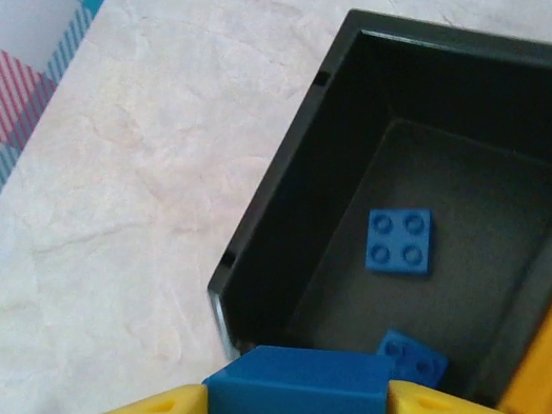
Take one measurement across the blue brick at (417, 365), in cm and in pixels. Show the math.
Actual size ≈ 3.1 cm
Edge pixels: (379, 346), (441, 377)
Size in the image = √((441 − 379)² + (377 − 346)²) = 69 px
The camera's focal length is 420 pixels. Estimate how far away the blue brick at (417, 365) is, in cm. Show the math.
Distance from the camera = focal length × actual size / size in the image = 420 × 3.1 / 69 = 18.9 cm
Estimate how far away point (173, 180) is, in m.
0.315
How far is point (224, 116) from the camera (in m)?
0.306
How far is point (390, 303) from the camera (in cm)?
22.5
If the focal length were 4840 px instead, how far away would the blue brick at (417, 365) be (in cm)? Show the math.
Distance from the camera = focal length × actual size / size in the image = 4840 × 3.1 / 69 = 217.4 cm
